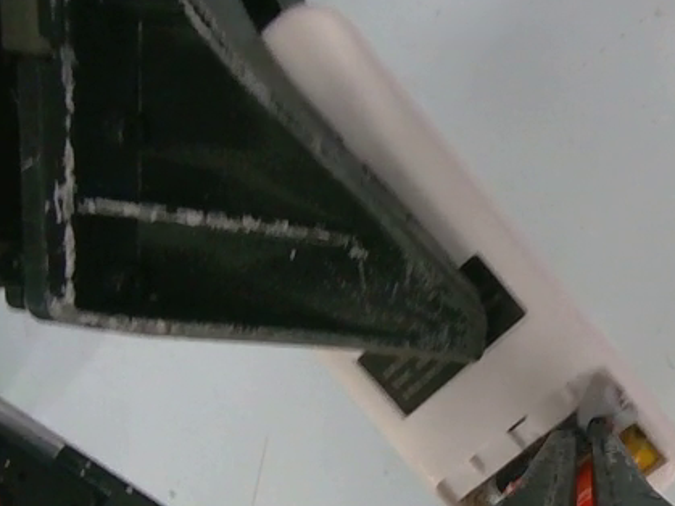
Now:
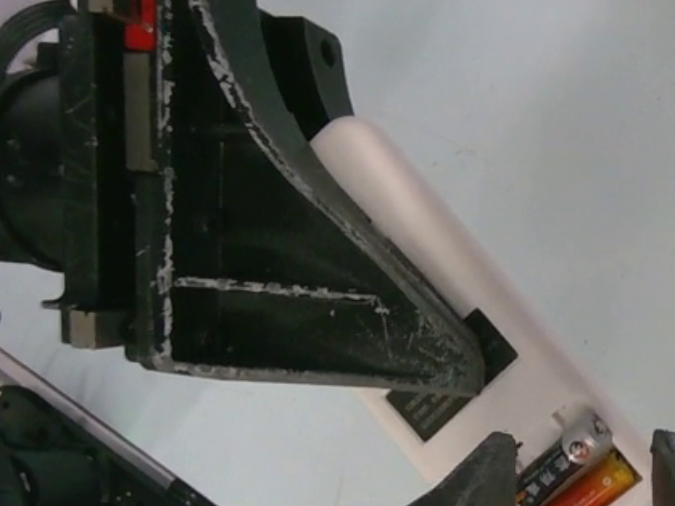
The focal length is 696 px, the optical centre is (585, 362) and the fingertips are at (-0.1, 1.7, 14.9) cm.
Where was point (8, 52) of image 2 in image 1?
out of view
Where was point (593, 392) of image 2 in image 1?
[615, 361]
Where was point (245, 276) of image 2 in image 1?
[177, 201]
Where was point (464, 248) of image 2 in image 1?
[459, 181]
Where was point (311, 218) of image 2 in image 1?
[266, 131]
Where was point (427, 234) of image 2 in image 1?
[413, 161]
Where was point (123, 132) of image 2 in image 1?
out of view
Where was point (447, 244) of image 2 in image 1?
[437, 174]
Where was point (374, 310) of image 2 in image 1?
[348, 253]
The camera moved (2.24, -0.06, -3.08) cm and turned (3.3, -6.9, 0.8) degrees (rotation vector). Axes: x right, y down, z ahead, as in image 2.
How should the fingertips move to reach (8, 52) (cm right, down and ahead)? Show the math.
Match in image 1: out of view, so can't triangulate
Depth ≈ 17.4 cm
Right of the camera ≈ -14.6 cm
Down from the camera ≈ -7.9 cm
Offset = (right, down, depth) - fingertips = (-14.6, -7.9, 17.4) - (-0.1, 1.7, 14.9) = (-14.5, -9.6, 2.5) cm
Between the fingers? no
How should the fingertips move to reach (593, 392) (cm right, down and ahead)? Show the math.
Match in image 1: (615, 361)
Lens distortion: small
Without the rotation = (615, 361) rotated by (-3.3, 6.9, -0.8) degrees = (700, 400)
Parallax in x = 700 - 593 = 107 px
Pixels from centre = 700 - 585 = 115 px
Depth = (focal length × move right - pixels from centre × move ahead) / parallax = (696 × 2.24 - 115 × (-3.08)) / 107 = (1559.04 - (-354.2)) / 107 = 1913.24 / 107 = 17.9 cm
Right of the camera = (x - centre x) × depth / focal length = (593 - 585) × 17.9 / 696 = 0.2 cm
Down from the camera = (y - centre y) × depth / focal length = (392 - 362) × 17.9 / 696 = 0.8 cm
Offset = (right, down, depth) - fingertips = (0.2, 0.8, 17.9) - (-0.1, 1.7, 14.9) = (0.3, -0.9, 3.0) cm
Between the fingers? no
